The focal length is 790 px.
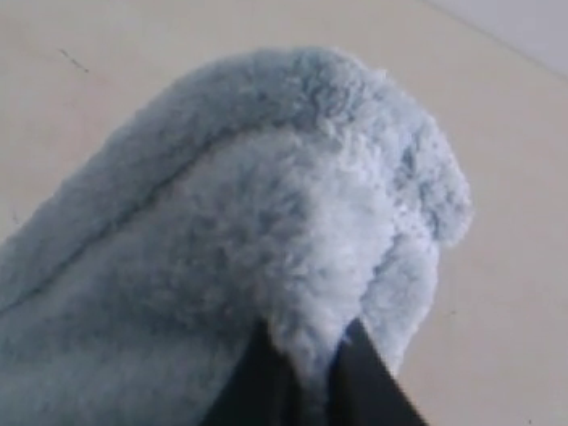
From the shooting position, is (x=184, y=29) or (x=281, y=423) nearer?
(x=281, y=423)

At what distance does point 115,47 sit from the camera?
0.520 metres

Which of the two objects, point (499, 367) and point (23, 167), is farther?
point (499, 367)

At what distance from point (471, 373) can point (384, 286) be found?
39.4 cm

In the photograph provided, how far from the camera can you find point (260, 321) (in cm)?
11.5

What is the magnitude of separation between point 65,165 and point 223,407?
1.291ft

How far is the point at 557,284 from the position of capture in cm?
57.4

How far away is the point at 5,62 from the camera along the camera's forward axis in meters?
0.481

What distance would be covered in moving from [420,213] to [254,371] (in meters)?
0.052

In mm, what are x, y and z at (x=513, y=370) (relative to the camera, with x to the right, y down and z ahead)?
(149, 102, 520)

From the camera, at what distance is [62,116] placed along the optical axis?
0.478 metres

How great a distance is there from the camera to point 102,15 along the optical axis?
20.83 inches

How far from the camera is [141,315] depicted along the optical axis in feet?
0.495

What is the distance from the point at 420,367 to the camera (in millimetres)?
493

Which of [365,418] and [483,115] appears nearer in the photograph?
[365,418]

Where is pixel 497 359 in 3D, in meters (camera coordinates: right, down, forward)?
(0.139, 0.095, 0.520)

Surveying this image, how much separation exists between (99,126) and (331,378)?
40.9 cm

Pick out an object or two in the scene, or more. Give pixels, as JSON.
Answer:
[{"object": "towel", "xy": [284, 199]}]
